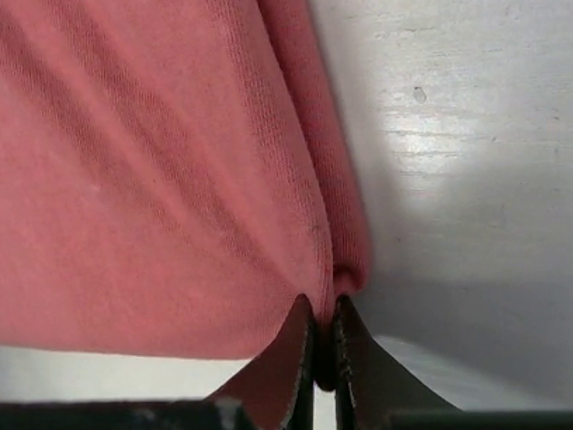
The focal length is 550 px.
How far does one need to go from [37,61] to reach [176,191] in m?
0.056

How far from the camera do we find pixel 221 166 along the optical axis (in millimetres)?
141

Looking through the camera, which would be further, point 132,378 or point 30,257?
point 132,378

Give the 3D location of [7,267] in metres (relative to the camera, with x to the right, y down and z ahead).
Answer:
(-0.105, 0.020, 0.217)

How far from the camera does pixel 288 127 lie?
12.6 centimetres

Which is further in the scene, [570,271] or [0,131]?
[0,131]

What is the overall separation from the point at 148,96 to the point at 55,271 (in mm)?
87

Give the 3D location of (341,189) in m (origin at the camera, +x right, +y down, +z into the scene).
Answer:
(0.013, -0.006, 0.130)

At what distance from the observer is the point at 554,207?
0.109m

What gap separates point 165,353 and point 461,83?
0.133m

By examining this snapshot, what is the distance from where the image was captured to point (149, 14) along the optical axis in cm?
13.4

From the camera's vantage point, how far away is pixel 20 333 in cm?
23.4

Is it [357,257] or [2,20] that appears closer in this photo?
[357,257]

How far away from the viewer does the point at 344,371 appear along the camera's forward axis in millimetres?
95

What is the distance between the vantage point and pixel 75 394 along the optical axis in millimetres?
268

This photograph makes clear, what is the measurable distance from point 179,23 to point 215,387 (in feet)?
0.420

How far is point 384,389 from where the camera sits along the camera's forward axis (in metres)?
0.083
